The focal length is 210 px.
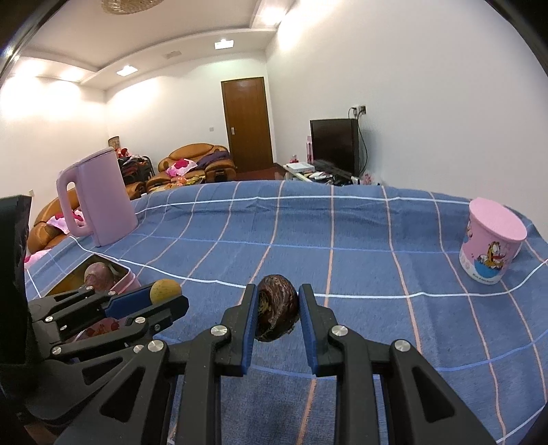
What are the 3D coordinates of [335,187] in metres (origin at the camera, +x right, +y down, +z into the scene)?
(0.096, -0.080, 0.330)

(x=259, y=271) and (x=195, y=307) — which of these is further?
(x=259, y=271)

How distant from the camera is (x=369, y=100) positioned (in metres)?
1.175

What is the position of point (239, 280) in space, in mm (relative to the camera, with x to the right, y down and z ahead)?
(-44, 54, 247)

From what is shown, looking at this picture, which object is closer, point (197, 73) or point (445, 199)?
point (445, 199)

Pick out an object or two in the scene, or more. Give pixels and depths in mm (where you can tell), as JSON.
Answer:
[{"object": "yellow-green fruit", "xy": [165, 290], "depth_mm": 139}, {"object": "pink cartoon cup", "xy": [492, 245]}, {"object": "pink kettle", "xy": [98, 202], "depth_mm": 339}, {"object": "dark brown wrinkled fruit", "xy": [276, 308], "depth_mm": 109}]

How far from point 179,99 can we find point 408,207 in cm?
447.2

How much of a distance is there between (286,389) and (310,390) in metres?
0.018

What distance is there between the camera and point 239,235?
33.4cm

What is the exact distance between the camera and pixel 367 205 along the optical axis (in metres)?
0.297

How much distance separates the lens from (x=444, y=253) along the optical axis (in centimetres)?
23.3

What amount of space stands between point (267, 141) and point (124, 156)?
295.6 centimetres

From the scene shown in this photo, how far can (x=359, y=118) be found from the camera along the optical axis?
53.54 inches

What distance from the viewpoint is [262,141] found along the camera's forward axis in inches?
159.48

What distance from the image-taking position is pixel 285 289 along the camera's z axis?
0.115m

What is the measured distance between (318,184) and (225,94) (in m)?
4.232

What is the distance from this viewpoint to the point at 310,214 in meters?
0.322

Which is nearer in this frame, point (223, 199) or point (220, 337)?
point (220, 337)
